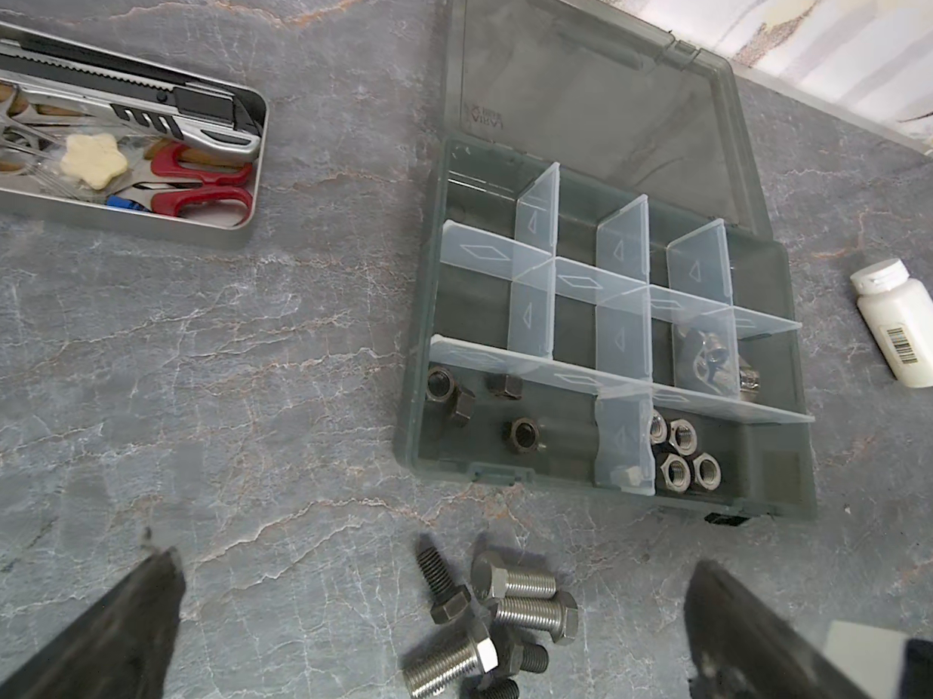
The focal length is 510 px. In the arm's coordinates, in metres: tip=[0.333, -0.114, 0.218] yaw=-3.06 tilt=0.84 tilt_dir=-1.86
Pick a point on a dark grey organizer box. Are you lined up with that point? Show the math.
Dark grey organizer box: pixel (614, 154)
Going straight down, the gripper lands at: (289, 503)
Offset right in the image ≈ 0.244 m
Offset up in the image ≈ 0.247 m
Image right, in the arm's axes = (cos(yaw), sin(yaw)) = (cos(-3.06), sin(-3.06)) = (-0.997, -0.082)
Image up, in the arm's axes = (-sin(yaw), cos(yaw)) = (0.082, -0.997)
Move = offset right × image right + offset up × image up = 0.244 × (-0.997, -0.082) + 0.247 × (0.082, -0.997) = (-0.223, -0.266) m
New position = tip + move = (0.333, -0.114) + (-0.223, -0.266) = (0.110, -0.380) m
Length of the move = √((-0.223)² + (-0.266)²) = 0.347 m
Lined up (within 0.02 m)? 0.347 ≥ 0.02, so no
